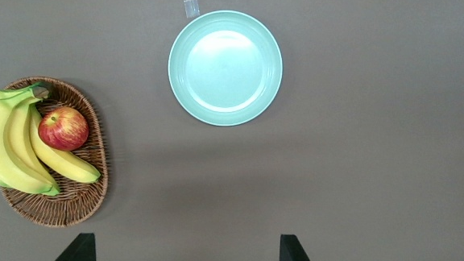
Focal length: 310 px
By true physical size, the smaller of the mint-green plate located at <225, 59> and the red-yellow apple is the red-yellow apple.
Sliding the wicker basket located at <80, 200> over to the red-yellow apple would move it in the image in this vertical direction: up.
direction to move the red-yellow apple to reach the mint-green plate located at <225, 59>, left or right: right
